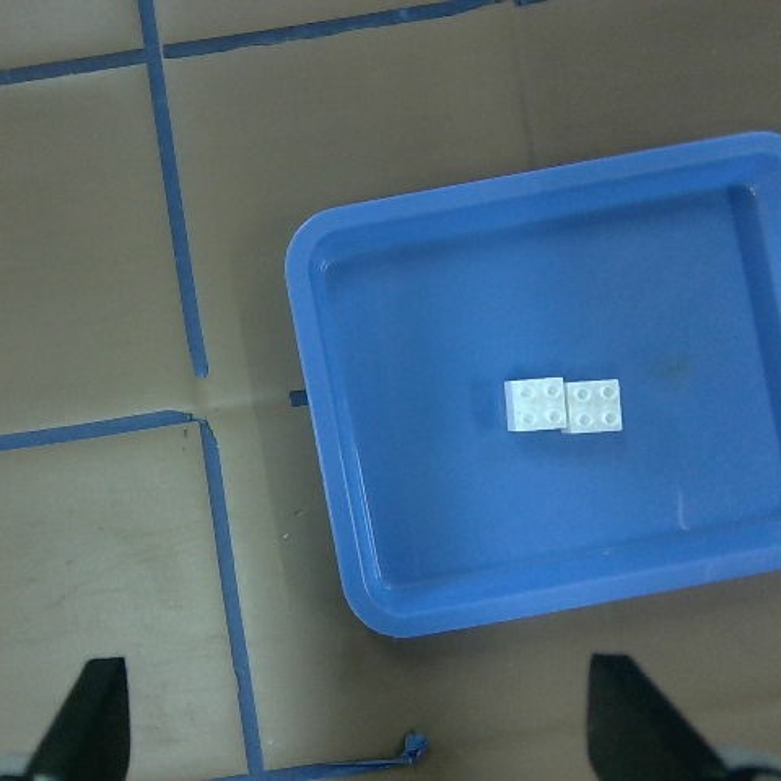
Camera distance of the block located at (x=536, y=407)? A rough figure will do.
18 inches.
